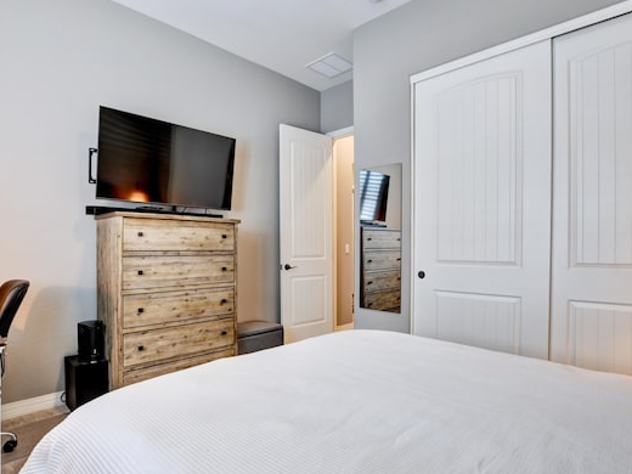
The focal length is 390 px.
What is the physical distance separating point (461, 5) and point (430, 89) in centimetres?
58

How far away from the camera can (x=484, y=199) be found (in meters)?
2.61

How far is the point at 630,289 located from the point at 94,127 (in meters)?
3.56

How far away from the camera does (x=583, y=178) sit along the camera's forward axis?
88.8 inches

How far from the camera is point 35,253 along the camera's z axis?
2588 millimetres

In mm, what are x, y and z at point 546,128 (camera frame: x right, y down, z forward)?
(1333, -631, 2364)

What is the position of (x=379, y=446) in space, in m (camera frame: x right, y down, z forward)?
(0.13, 0.45, 0.83)

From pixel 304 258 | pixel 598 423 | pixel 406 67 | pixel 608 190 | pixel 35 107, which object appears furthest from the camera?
pixel 304 258

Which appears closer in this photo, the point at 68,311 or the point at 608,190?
the point at 608,190

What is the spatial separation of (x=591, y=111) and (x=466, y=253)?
1.04 metres

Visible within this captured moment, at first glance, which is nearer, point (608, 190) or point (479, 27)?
point (608, 190)

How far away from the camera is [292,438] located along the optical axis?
2.80 feet

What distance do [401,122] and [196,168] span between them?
173 cm

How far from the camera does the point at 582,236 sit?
2248mm

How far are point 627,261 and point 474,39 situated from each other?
1690 millimetres

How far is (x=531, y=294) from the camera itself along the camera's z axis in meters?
2.41

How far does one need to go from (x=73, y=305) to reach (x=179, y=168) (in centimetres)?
132

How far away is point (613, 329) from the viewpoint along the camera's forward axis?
214 centimetres

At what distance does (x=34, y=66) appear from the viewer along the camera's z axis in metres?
2.61

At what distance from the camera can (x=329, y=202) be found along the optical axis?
14.9 ft

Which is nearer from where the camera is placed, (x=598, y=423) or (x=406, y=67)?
(x=598, y=423)

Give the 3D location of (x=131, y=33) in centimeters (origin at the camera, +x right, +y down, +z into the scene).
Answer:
(-149, -164, 311)

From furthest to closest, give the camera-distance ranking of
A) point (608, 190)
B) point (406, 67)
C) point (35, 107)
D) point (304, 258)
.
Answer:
point (304, 258) > point (406, 67) > point (35, 107) > point (608, 190)
